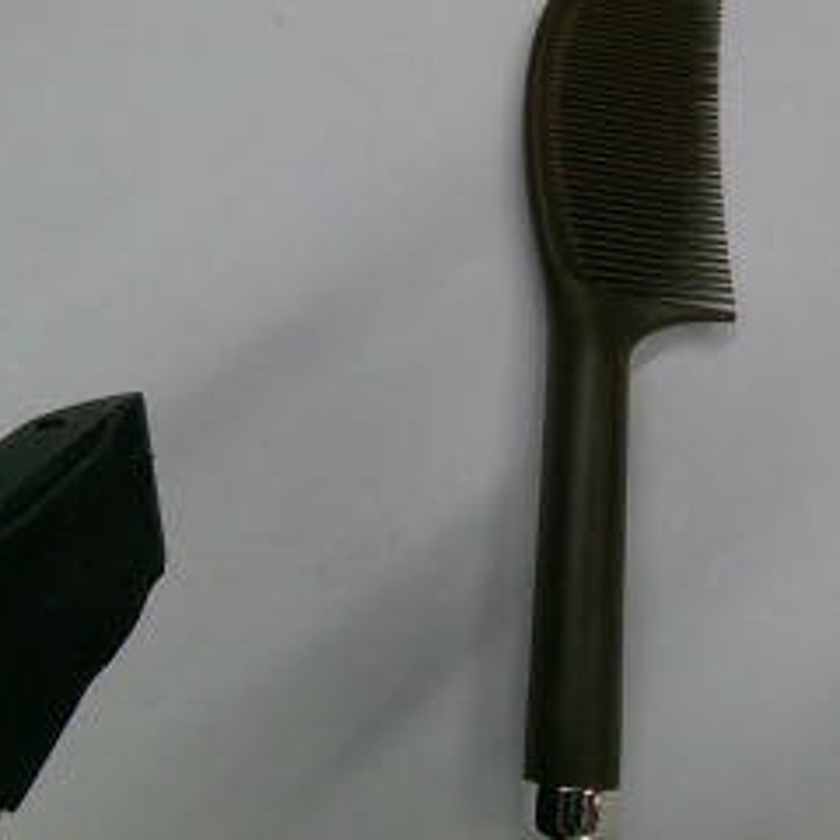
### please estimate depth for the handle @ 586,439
16.6 cm

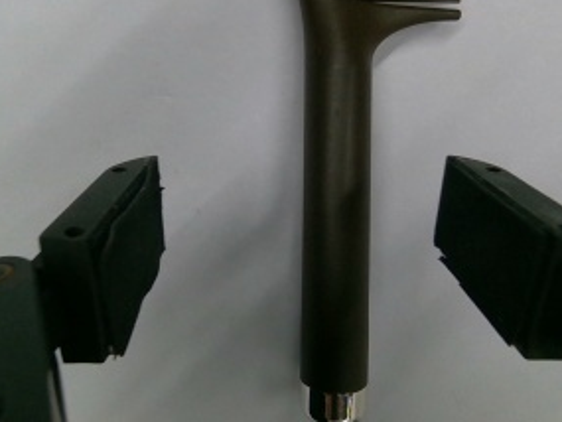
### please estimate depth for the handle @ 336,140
11.8 cm

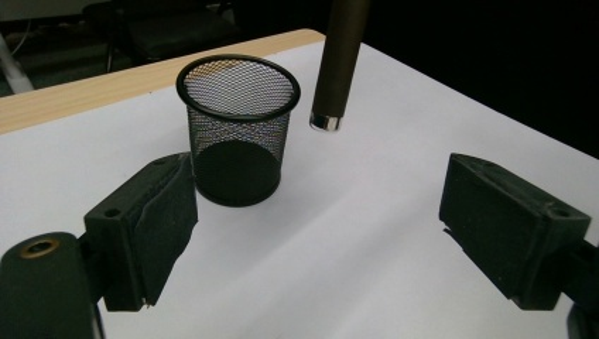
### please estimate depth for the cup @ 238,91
27.5 cm

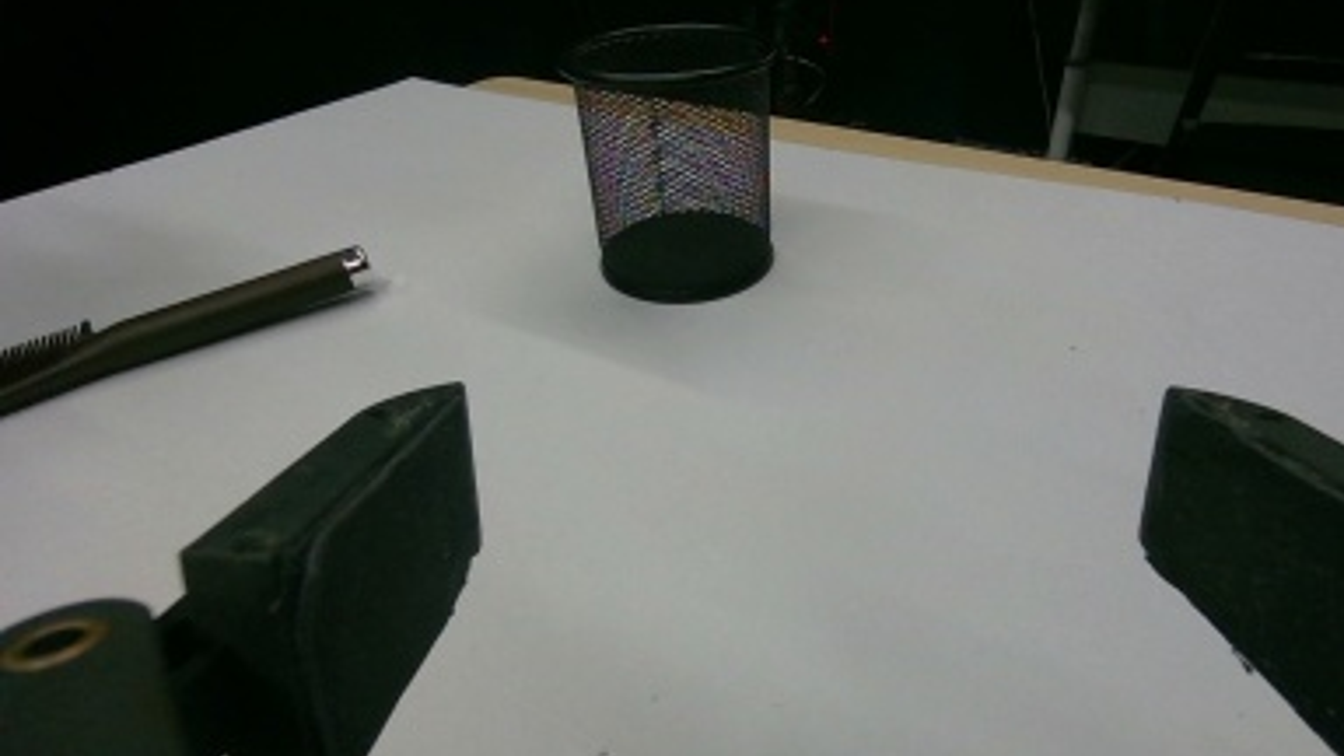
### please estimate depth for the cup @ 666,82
27.9 cm

